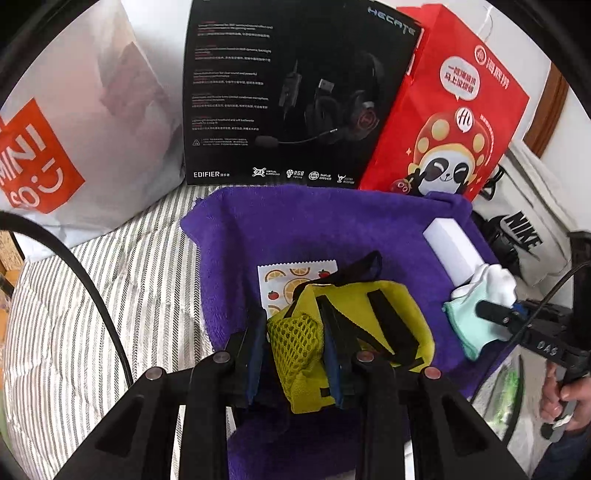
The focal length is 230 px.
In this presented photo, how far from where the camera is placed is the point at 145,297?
5.85 inches

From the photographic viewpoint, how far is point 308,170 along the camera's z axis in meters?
0.243

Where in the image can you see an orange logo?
(48, 151)

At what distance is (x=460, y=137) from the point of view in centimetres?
20.0

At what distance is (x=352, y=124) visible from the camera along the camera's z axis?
20.2 centimetres

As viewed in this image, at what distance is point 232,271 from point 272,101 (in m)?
0.154

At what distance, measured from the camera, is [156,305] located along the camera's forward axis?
0.481 feet

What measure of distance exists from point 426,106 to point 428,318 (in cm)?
22.3

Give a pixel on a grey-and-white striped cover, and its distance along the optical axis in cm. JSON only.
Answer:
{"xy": [111, 295], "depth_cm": 14.0}

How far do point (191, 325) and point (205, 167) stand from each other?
15.9 centimetres

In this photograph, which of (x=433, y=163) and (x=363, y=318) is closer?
(x=363, y=318)

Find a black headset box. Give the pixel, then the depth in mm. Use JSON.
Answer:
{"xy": [296, 92], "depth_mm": 167}

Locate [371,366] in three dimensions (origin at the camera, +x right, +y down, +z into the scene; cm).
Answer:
(2.8, 3.9, 7.1)

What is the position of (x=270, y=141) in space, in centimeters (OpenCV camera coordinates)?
(-2.2, -11.4, 20.6)

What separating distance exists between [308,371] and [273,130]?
204 mm

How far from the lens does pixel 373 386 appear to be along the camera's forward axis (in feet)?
0.202

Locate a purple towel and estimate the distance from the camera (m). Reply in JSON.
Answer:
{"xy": [296, 229], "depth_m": 0.198}

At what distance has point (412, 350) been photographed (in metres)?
0.120

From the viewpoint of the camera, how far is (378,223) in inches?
9.05

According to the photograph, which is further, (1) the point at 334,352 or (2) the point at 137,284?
(2) the point at 137,284

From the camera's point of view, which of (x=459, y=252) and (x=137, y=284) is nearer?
(x=137, y=284)

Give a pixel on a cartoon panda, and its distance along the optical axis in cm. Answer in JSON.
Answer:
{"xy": [454, 122], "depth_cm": 18.6}

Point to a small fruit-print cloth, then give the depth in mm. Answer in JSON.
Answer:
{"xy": [281, 277], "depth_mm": 173}
